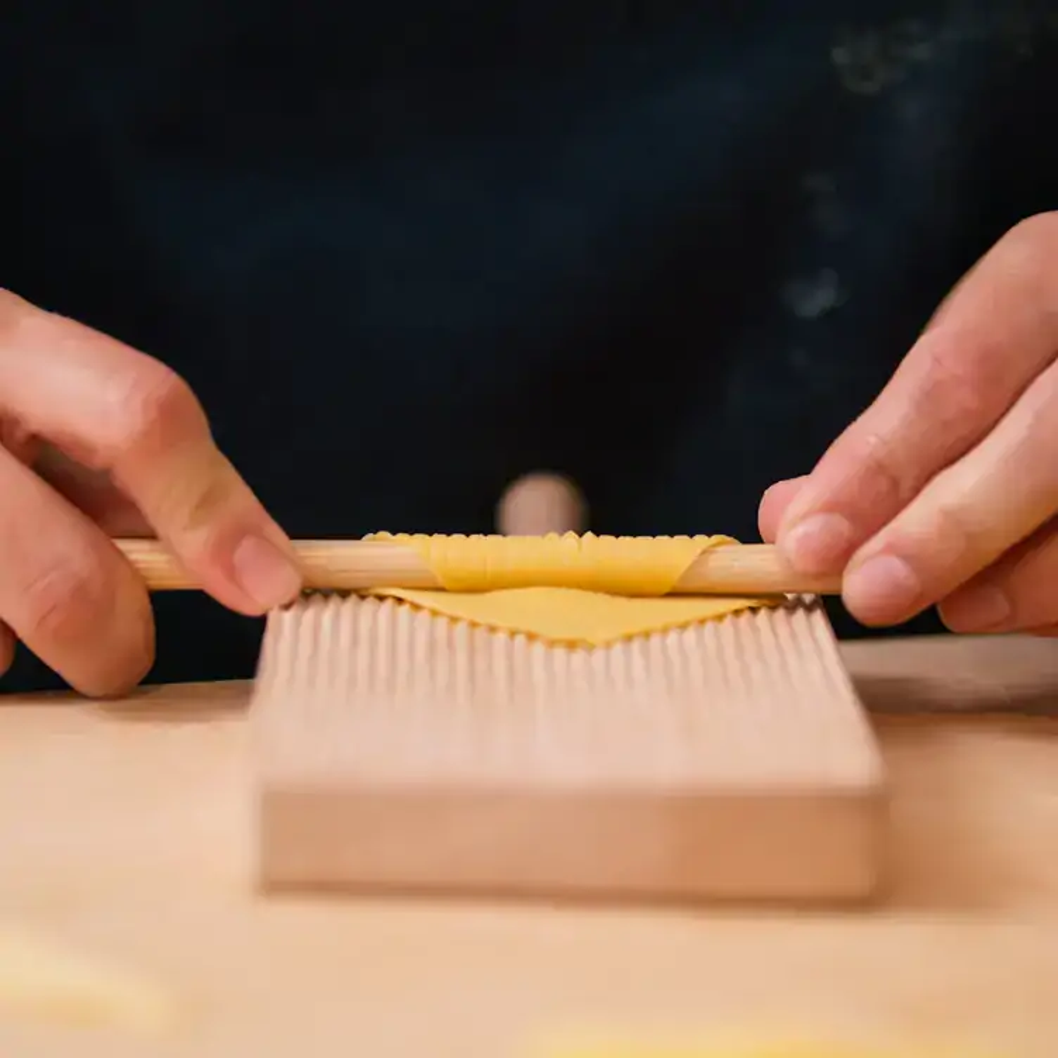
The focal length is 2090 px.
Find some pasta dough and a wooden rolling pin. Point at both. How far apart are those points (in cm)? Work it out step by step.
Pasta dough: at (564, 584), depth: about 42.0 cm
Wooden rolling pin: at (412, 569), depth: about 41.7 cm
Offset across the image: about 3.1 cm
Depth offset = 42.0 - 41.7 = 0.3 cm
Straight-line distance = sqrt(offset across the image^2 + depth offset^2) = sqrt(3.1^2 + 0.3^2) = 3.1 cm
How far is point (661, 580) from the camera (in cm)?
41.8
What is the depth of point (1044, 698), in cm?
44.4
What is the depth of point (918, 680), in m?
0.456
